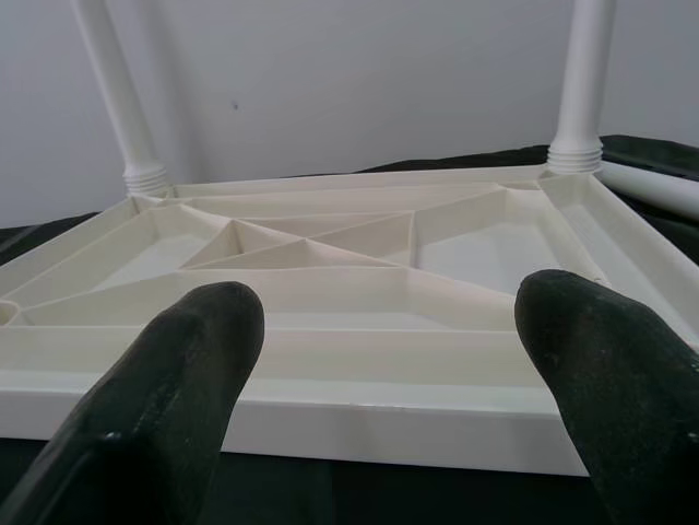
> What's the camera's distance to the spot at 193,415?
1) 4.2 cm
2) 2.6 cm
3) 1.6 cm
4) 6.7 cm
4) 6.7 cm
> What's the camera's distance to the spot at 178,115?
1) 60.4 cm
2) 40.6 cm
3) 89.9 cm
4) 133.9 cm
1) 60.4 cm
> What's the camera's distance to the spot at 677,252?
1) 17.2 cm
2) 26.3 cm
2) 26.3 cm
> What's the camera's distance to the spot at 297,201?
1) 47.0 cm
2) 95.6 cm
1) 47.0 cm
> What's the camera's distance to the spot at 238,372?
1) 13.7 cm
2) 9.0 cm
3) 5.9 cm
2) 9.0 cm
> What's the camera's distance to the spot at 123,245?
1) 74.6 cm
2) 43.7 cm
2) 43.7 cm
